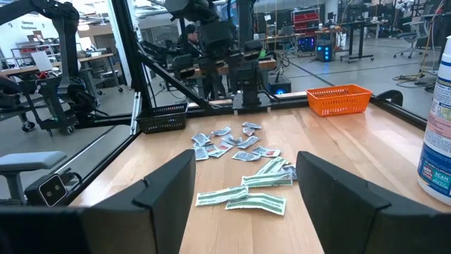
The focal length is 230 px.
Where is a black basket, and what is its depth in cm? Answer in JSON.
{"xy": [158, 119], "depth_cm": 67.7}
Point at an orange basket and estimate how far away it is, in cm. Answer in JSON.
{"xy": [339, 99], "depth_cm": 62.7}
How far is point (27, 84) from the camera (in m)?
2.724
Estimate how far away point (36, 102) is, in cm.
293.4
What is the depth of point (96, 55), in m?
3.611
